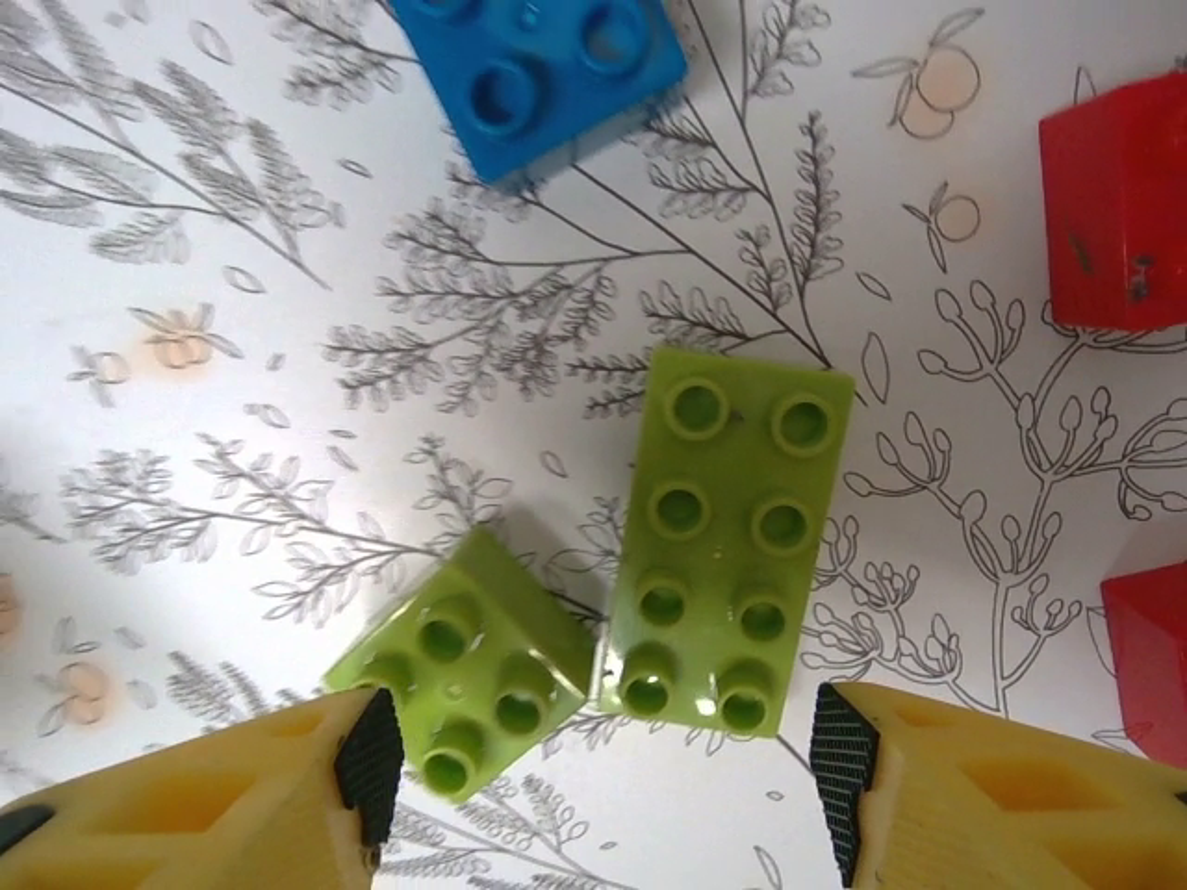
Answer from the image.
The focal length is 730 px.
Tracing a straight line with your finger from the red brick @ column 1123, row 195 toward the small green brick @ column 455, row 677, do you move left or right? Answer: left
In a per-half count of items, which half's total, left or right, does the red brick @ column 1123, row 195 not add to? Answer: left
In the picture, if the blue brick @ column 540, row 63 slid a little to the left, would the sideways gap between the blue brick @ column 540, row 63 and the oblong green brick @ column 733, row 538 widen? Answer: yes
